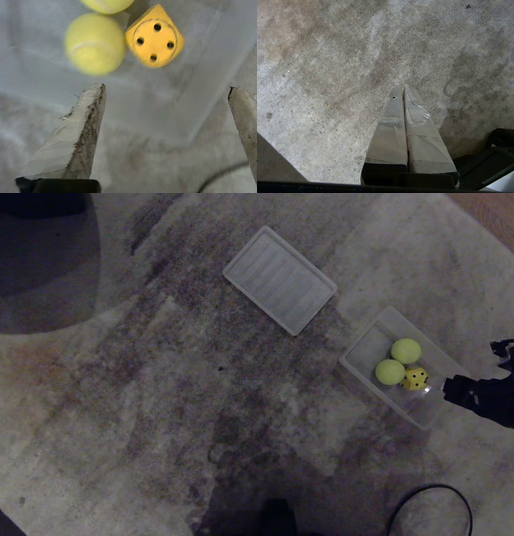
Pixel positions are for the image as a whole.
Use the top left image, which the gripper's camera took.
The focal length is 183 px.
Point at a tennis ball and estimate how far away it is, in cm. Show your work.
Position in the image: (94, 44)
Edge pixels: (65, 37), (125, 52)
Size in the image = √((125 - 65)² + (52 - 37)²) = 62 px
Physical size ≈ 6.7 cm
Distance from the camera = focal length × physical size / size in the image = 183 × 6.7 / 62 = 19.8 cm
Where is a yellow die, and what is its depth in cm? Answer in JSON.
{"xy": [155, 37], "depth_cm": 18.9}
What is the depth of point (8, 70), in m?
0.270
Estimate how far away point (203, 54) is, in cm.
24.9
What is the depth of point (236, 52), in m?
0.248
